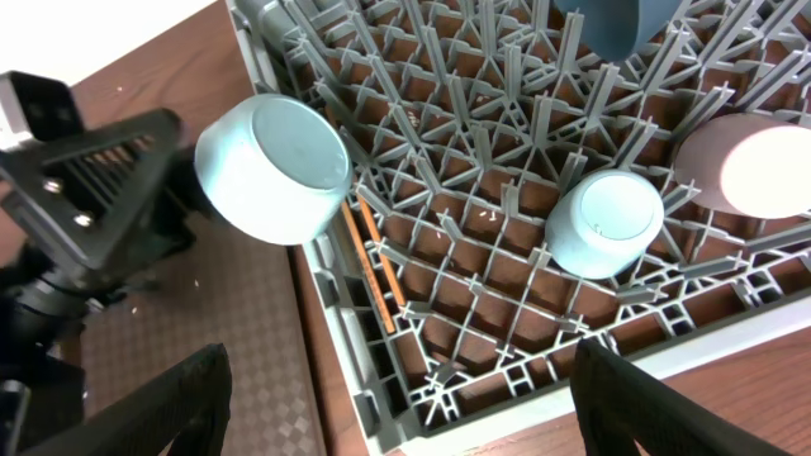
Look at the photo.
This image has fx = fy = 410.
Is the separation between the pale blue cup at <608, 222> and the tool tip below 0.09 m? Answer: No
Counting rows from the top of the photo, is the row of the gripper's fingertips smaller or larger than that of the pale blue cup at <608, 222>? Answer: Larger
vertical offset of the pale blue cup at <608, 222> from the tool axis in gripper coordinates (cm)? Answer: Down by 3.6 cm
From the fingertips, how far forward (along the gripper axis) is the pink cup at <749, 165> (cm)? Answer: 17.2 cm
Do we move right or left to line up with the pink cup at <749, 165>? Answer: Right
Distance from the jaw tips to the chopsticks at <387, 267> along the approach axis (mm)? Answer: 261 mm
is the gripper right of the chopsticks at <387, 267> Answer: Yes
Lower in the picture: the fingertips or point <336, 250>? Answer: The fingertips
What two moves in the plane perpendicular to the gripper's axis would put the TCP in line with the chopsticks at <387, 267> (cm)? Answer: Left by 1.5 cm and down by 12.4 cm
